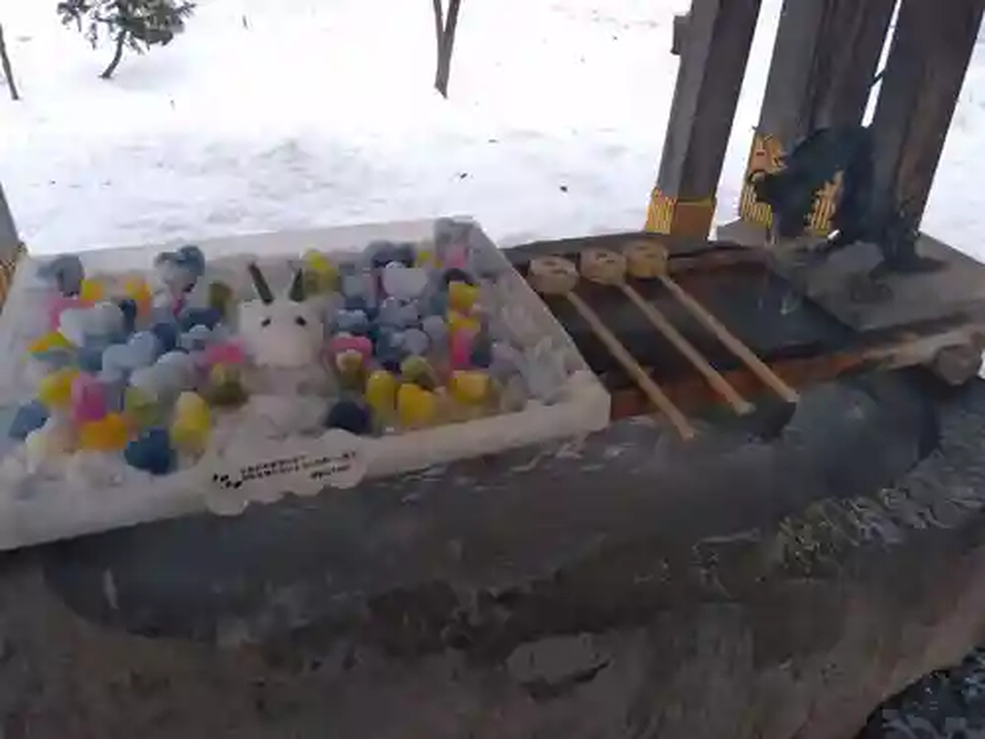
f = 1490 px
Quick one: depth of the point at 745,466 (meters)? Answer in JSON. Answer: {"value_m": 2.8}
How far apart, point to point, are the point at 361,365 and the black animal statue at 848,203 (meters)? Answer in JSON. Answer: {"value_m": 1.3}
Which of these is closer to the viewer: the point at 832,22 or the black animal statue at 848,203? Answer in JSON. Answer: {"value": "black animal statue at 848,203"}
how far apart the point at 745,466 and the point at 832,22
Measure in meters. Answer in JSON. Answer: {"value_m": 2.4}
If I'm looking through this camera, how far away is the point at 361,365 (meters)? Answer in JSON. Answer: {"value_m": 2.7}
What depth does the camera see the point at 394,493 at (meters)? Answer in JSON. Answer: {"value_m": 2.7}
